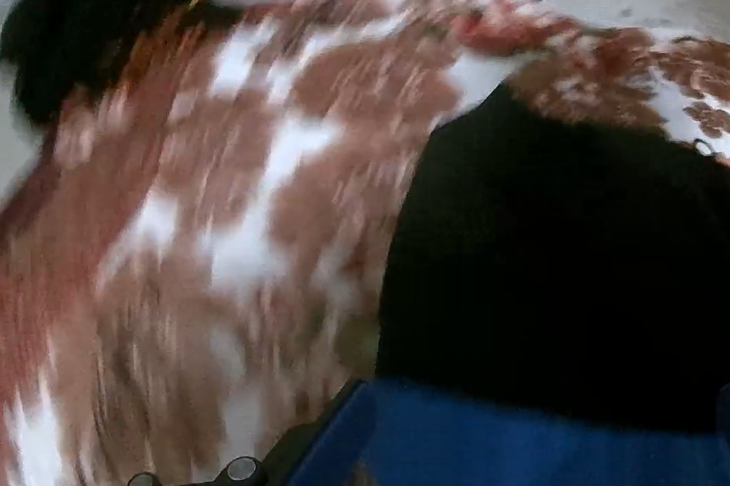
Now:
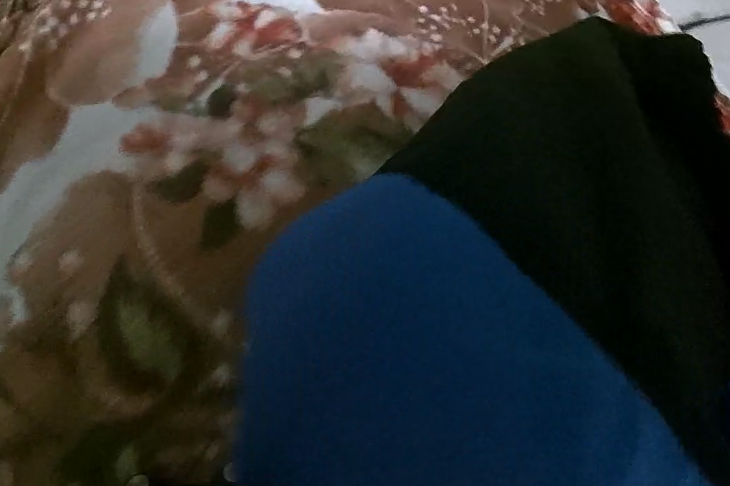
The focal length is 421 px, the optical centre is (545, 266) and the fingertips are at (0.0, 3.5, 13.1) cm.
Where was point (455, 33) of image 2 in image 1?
[367, 198]
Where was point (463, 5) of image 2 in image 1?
[358, 161]
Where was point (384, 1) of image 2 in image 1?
[310, 217]
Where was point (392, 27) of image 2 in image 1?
[326, 236]
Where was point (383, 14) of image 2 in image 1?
[316, 231]
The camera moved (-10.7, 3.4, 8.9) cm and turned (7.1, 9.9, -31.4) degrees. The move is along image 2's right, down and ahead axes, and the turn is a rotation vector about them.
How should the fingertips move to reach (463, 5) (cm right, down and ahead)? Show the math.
In image 1: (358, 161)
Lens distortion: noticeable, but triangulation still works here
Corrected for the turn = (358, 161) rotated by (-7.1, -9.9, 31.4) degrees = (351, 102)
Disparity in x = 351 − 463 = -112 px
Pixels from centre = 351 − 545 = -194 px
Depth = (focal length × move right − pixels from centre × move ahead) / disparity = (421 × (-10.7) − (-194) × 8.9) / (-112) = (-4504.7 − (-1726.6)) / (-112) = -2778.1 / (-112) = 24.8 cm
Right of the camera ≈ -5.7 cm
Down from the camera ≈ -18.2 cm
From the fingertips = (right, down, depth) − fingertips = (-5.7, -18.2, 24.8) − (0.0, 3.5, 13.1) = (-5.7, -21.7, 11.7) cm
Between the fingers? no
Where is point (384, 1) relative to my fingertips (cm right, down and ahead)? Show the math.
In image 1: (310, 217)
Lens distortion: too large to triangulate
Depth by eye ≈ 18.4 cm
Right of the camera ≈ -8.8 cm
Down from the camera ≈ -14.5 cm
From the fingertips = (right, down, depth) − fingertips = (-8.8, -14.5, 18.4) − (0.0, 3.5, 13.1) = (-8.8, -18.0, 5.3) cm
Between the fingers? no
